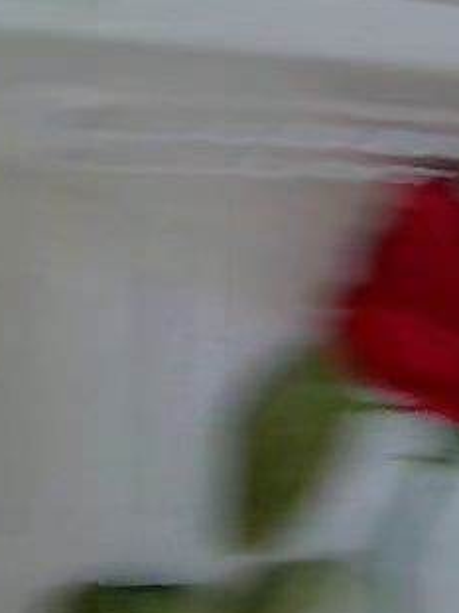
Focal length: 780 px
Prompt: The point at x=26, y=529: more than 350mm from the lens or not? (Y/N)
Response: N

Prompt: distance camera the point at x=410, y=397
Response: ~230mm

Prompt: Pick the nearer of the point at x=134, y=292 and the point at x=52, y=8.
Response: The point at x=52, y=8

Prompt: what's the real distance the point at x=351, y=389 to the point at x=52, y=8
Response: ~170mm

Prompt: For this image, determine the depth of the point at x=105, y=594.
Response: ~245mm

